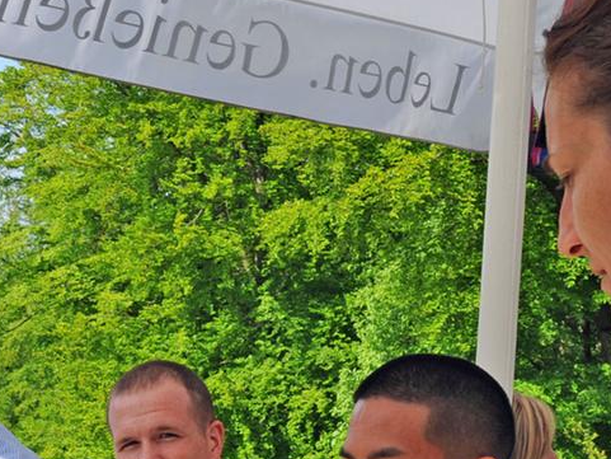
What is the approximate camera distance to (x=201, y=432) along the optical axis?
3.42 metres

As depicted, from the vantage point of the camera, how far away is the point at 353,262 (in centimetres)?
1751

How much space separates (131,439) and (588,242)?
7.14 feet

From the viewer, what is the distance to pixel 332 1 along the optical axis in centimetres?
431

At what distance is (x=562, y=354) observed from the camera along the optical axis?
16.8 meters

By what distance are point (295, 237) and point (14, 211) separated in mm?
5537

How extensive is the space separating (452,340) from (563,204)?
1527 cm

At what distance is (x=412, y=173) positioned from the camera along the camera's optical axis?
16.1m

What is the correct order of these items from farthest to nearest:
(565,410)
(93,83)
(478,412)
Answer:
(93,83) > (565,410) > (478,412)

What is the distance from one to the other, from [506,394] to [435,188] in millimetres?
13046

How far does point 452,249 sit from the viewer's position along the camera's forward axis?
53.4ft

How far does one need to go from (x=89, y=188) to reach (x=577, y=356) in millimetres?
6915

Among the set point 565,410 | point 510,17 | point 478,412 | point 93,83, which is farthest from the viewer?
point 93,83

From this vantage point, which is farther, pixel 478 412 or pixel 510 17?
pixel 510 17

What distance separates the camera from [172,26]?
4.12 meters

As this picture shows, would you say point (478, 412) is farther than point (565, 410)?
No

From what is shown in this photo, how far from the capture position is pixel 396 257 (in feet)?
54.5

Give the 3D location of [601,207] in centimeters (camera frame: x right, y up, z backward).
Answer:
(26, 2, -137)

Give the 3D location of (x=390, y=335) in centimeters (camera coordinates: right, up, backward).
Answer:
(93, -117, -1667)

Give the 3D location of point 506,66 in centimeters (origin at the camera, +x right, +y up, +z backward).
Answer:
(44, 36, -330)

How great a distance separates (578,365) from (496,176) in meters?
13.7

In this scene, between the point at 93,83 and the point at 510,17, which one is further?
the point at 93,83

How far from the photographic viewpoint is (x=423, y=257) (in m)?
16.3
